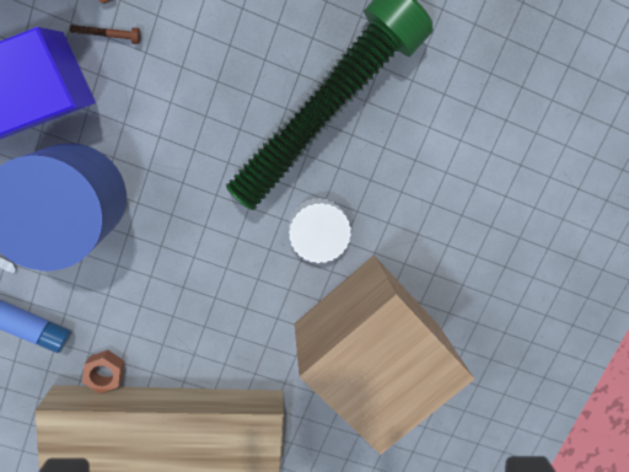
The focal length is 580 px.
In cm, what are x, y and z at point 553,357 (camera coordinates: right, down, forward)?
(14.3, 7.3, 34.6)

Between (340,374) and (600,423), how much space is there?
0.198m

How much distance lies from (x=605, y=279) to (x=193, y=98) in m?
0.252

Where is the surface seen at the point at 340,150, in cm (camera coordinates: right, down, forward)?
(1.4, -4.5, 30.3)

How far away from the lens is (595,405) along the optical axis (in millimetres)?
359

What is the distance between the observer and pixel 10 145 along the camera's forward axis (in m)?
0.290

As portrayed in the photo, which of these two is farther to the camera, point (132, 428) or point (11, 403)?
point (11, 403)

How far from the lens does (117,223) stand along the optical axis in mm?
298

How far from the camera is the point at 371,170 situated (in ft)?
1.007

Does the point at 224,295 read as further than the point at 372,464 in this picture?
No

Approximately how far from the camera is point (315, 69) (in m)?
0.291

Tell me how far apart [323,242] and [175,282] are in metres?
0.085

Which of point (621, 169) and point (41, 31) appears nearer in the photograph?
point (41, 31)

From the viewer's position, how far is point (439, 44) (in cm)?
29.2

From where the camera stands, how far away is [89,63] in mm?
282

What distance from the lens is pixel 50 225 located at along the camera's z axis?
10.09 inches

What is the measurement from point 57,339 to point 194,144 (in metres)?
0.127
